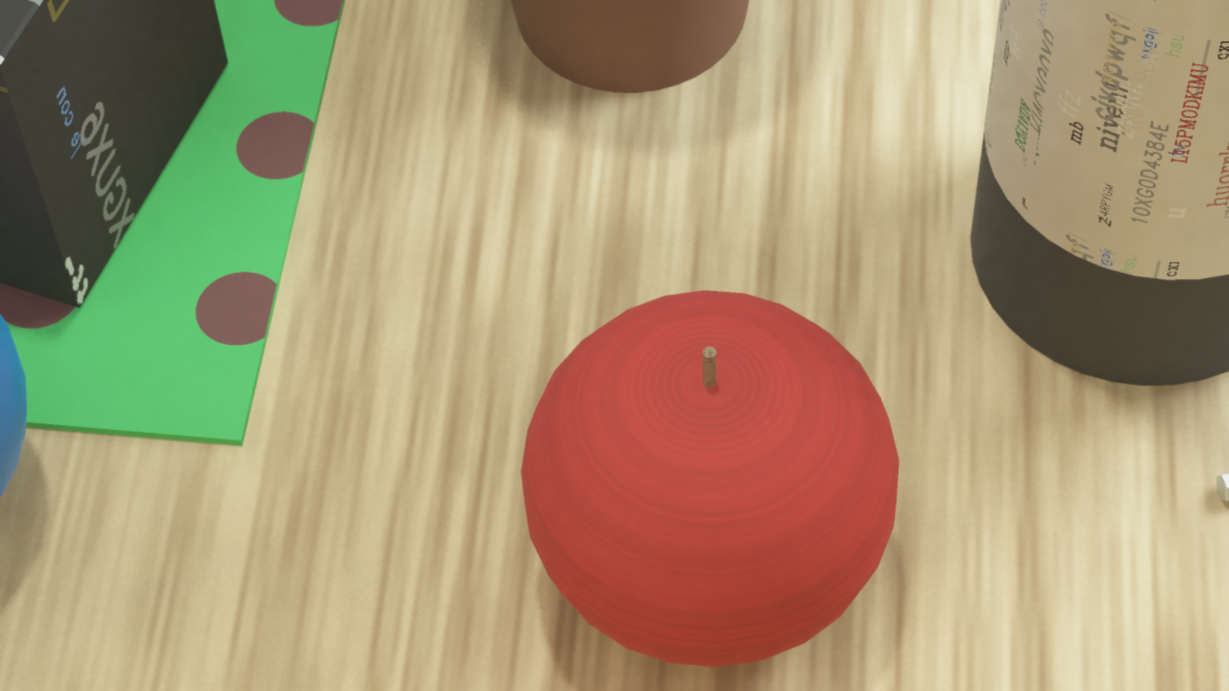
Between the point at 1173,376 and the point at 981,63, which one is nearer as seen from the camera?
the point at 1173,376

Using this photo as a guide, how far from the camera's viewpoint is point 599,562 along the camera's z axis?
0.522m

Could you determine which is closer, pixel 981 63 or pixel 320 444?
pixel 320 444

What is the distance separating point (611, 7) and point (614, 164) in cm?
3.9

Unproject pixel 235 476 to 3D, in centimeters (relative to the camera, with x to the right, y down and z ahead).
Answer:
(-8.2, 2.8, 59.3)

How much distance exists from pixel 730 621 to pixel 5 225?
190mm

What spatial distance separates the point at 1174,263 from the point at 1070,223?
2.3cm

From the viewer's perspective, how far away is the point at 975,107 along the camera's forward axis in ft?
2.116

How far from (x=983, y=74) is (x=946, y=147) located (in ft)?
0.079

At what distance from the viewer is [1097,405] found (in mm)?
597

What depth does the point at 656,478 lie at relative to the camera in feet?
1.686

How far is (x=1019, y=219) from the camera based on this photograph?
22.79 inches

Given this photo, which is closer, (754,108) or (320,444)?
(320,444)

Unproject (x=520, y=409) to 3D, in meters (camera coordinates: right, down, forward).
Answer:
(-0.021, 0.014, 0.601)

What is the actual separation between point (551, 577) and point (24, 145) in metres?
0.143

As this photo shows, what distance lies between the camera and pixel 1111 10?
50.9 centimetres

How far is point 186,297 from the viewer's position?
618 millimetres

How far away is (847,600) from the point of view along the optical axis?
1.756ft

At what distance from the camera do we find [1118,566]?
57.4 centimetres

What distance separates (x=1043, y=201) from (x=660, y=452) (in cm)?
10.7

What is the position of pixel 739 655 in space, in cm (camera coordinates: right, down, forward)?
(2.4, 6.1, 53.4)
